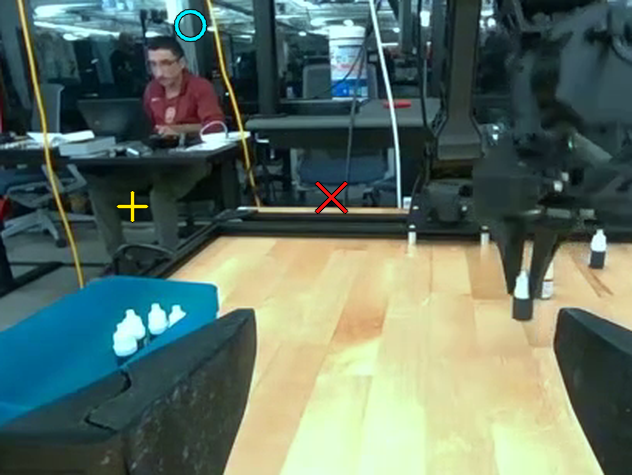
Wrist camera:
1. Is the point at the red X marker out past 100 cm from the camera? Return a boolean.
True
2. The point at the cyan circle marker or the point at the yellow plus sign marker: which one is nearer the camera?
The point at the yellow plus sign marker
